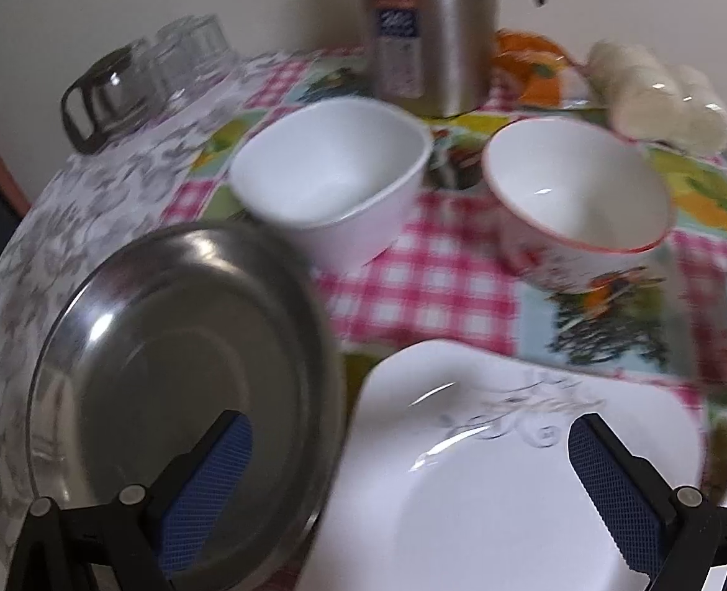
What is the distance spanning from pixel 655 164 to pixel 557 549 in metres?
0.32

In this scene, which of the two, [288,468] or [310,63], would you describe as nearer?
[288,468]

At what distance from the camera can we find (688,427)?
0.400 ft

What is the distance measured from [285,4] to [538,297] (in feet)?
1.68

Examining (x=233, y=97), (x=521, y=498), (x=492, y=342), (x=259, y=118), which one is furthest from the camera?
(x=233, y=97)

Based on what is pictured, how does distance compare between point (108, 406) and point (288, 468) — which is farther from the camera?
point (108, 406)

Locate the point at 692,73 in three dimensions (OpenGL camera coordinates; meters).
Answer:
(0.322, 0.232, -0.226)

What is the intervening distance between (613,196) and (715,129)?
0.627 feet

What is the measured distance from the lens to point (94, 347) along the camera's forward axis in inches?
8.99

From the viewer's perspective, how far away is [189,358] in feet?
0.72

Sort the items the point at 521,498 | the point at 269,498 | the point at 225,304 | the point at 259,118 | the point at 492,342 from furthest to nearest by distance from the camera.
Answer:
the point at 259,118 → the point at 225,304 → the point at 492,342 → the point at 269,498 → the point at 521,498

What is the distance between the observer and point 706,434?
14.0 centimetres

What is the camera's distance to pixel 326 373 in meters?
0.16

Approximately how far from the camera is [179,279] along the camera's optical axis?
0.25 m

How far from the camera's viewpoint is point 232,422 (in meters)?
0.10

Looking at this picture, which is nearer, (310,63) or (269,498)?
(269,498)

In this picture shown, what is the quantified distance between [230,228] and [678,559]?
0.817 feet

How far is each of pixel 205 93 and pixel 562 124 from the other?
41.5 cm

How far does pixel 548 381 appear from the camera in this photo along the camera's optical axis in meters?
0.16

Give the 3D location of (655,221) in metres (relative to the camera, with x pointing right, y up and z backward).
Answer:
(0.158, 0.042, -0.161)

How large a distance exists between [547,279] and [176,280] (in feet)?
0.78

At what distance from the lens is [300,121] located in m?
0.24

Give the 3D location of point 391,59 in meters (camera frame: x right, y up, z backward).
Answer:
(0.019, 0.202, -0.283)
